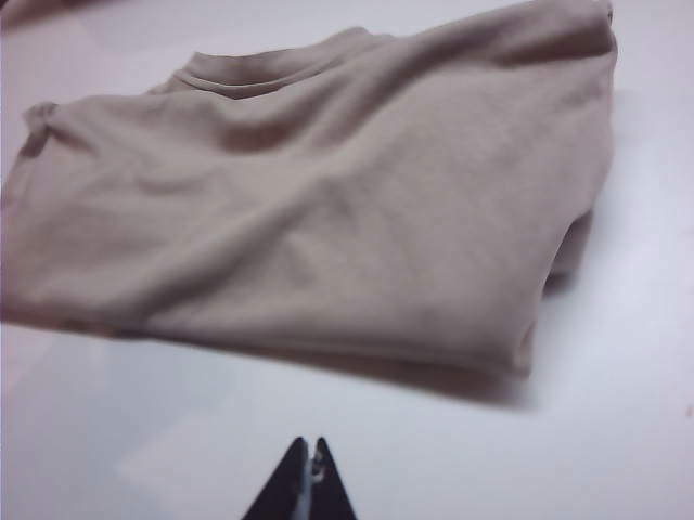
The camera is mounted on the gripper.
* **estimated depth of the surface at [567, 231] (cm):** 23
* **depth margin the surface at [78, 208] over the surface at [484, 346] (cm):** 17
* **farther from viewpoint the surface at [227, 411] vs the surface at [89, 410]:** surface at [89, 410]
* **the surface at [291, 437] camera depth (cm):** 26
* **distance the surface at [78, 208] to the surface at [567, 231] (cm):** 34
